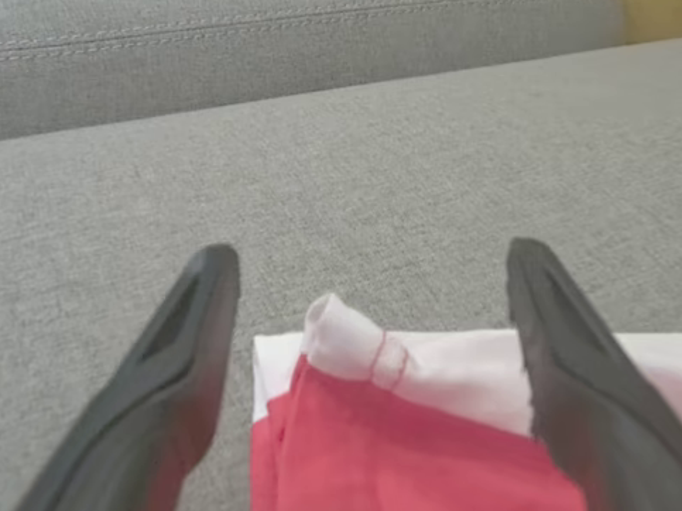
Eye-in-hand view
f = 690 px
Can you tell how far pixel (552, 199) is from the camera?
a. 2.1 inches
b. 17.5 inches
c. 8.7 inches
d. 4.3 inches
c
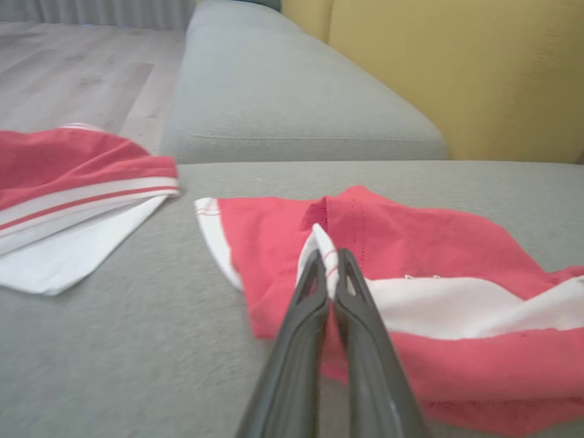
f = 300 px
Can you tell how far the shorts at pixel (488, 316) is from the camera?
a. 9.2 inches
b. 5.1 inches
b
